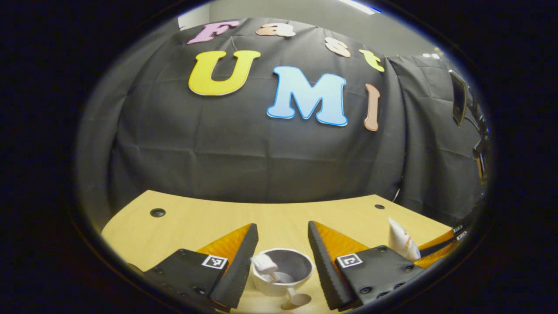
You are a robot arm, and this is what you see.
1. the depth at the point at [333, 223]? Measure in centimeters. Answer in JSON.
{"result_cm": 42.4}
2. Can you tell if the point at [253, 150] is more than 120 centimeters away from the camera? Answer in JSON.
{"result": false}
3. What distance is the point at [226, 111] from the camera at? Measure in centimeters. Answer in JSON.
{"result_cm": 54.1}
4. How do the point at [362, 83] and the point at [204, 109] compare, which is closer to the camera? Answer in JSON.
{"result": "point at [204, 109]"}
5. How far off is the point at [336, 179] from whoever took this picture? Measure in centimeters. Answer in JSON.
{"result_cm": 67.4}
6. Give me the depth of the point at [264, 191]. Measure in centimeters. Answer in JSON.
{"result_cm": 61.2}
7. Compute the norm of the vector from the point at [204, 109] to the point at [333, 223]. Measure in centimeters. Answer in JSON.
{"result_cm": 74.1}
